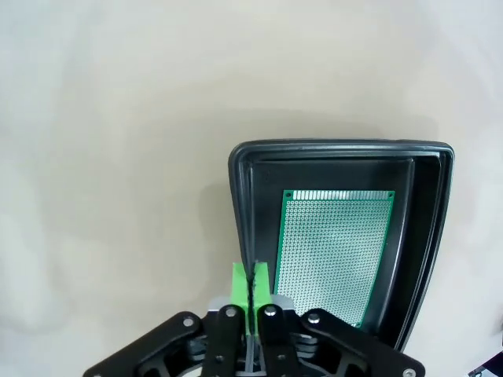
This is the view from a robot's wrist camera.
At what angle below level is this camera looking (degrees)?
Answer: 74 degrees
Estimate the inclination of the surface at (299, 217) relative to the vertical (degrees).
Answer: 87 degrees
